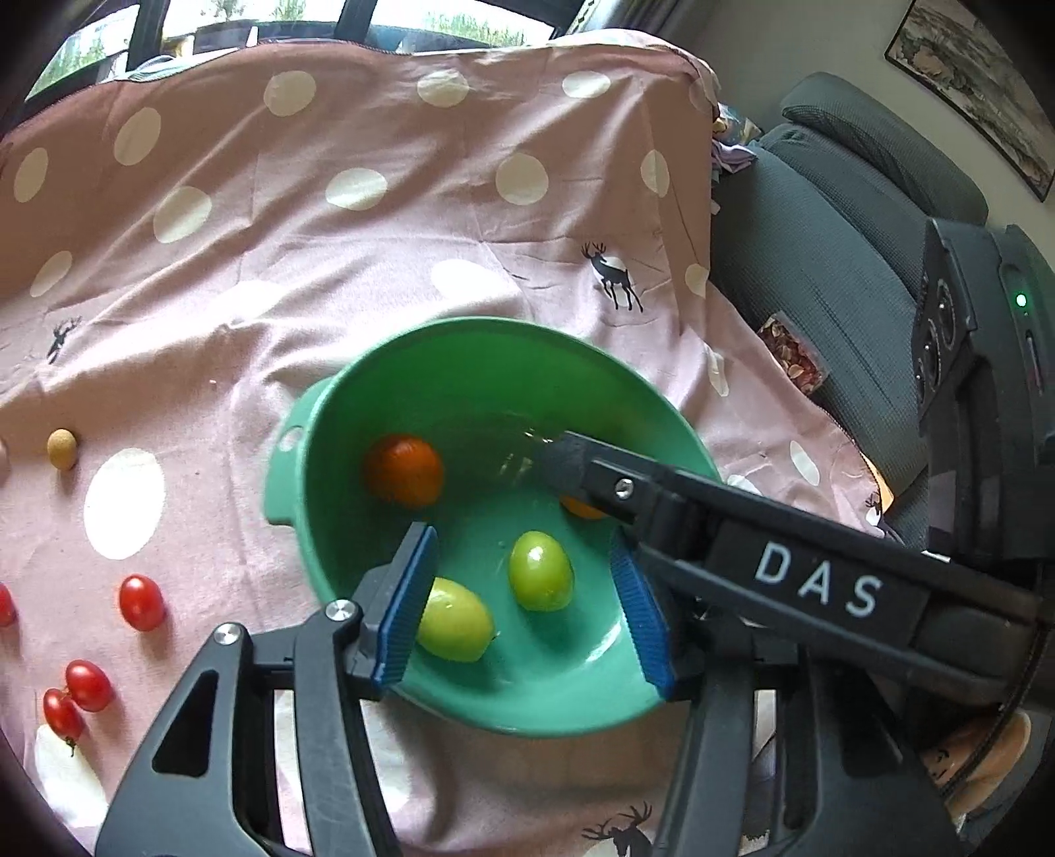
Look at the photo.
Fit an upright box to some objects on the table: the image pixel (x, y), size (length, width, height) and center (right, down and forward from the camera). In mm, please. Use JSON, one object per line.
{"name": "red cherry tomato", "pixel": [405, 470], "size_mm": [41, 28, 36], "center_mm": [-64, 26, 199]}

